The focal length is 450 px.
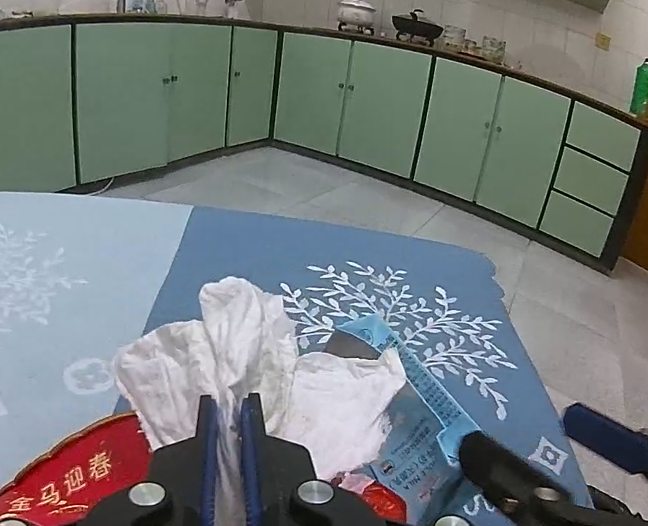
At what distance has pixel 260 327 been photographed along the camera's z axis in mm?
134

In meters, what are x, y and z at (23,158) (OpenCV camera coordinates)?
(-1.074, -0.412, 1.316)

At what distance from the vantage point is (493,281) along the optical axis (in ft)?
1.440

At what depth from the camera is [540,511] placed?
10.5cm

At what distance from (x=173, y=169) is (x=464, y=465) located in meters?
2.122

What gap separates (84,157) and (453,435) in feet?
5.846

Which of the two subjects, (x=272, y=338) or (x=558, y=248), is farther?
(x=558, y=248)

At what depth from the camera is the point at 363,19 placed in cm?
230.2

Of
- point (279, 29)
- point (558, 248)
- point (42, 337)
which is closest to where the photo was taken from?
point (42, 337)

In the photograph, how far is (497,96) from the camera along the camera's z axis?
6.293 feet

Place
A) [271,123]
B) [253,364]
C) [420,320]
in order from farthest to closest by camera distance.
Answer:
[271,123]
[420,320]
[253,364]

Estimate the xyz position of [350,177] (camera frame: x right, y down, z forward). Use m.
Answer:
(0.152, -0.454, 2.350)

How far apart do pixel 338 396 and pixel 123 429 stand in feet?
0.258

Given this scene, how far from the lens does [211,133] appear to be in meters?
2.175

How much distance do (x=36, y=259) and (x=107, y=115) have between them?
5.031 feet

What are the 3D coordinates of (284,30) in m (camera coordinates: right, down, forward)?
(-0.169, -1.358, 2.327)

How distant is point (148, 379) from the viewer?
129 mm

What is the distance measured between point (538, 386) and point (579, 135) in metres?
1.942

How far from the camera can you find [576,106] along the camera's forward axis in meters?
1.731

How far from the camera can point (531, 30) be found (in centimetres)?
210.0

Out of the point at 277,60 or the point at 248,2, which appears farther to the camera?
the point at 248,2

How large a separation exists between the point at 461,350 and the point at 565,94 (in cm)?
195.9

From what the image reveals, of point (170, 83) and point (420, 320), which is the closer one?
point (420, 320)
